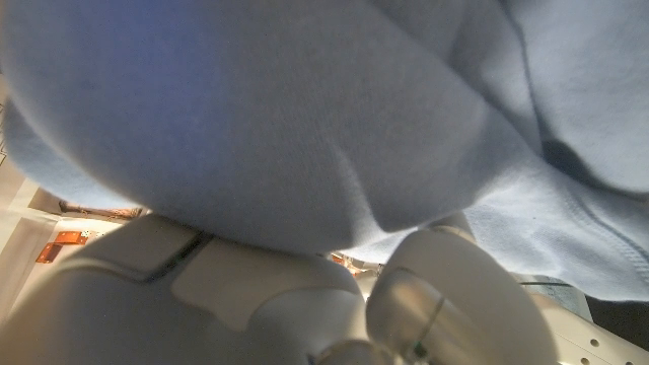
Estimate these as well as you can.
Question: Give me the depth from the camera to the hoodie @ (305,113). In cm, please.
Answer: 5.7 cm

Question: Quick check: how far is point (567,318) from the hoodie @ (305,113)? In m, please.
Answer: 0.397 m

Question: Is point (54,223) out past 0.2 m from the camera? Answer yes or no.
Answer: yes

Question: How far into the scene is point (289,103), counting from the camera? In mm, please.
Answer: 56 mm

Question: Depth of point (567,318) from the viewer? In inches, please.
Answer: 10.5 in

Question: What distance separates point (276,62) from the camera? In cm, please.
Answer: 5.3 cm

